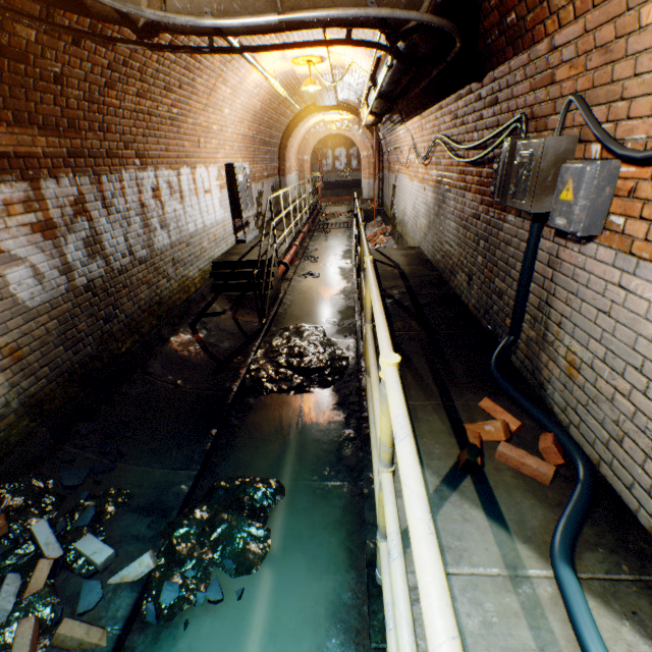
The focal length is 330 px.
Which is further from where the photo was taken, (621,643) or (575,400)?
(575,400)

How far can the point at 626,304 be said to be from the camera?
5.91 ft

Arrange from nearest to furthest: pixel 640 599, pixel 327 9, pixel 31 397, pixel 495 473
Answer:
1. pixel 640 599
2. pixel 327 9
3. pixel 495 473
4. pixel 31 397

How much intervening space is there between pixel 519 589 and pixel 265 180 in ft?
41.5

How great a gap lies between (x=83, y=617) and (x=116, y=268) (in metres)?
3.58

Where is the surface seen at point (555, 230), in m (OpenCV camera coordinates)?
(1.68, -0.70, 2.39)

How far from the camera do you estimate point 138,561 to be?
248cm

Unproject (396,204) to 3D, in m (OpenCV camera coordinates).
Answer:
(2.29, -3.93, 10.52)

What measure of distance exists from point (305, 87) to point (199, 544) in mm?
8160

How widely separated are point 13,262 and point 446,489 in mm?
4019

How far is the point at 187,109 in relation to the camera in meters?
5.60

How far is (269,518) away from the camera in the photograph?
2.94 meters

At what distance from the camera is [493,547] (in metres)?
1.70

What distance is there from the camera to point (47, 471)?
2986 mm

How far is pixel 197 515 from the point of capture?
2.92 metres

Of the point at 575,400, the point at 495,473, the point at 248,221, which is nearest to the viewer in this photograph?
the point at 495,473

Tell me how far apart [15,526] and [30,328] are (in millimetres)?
1683

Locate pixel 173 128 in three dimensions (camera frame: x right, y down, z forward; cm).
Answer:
(-252, -326, 539)

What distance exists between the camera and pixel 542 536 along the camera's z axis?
1731mm

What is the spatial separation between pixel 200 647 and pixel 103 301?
362 centimetres

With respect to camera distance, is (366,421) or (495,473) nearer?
(495,473)

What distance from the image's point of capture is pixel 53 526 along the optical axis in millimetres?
2678

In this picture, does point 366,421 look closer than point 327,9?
No
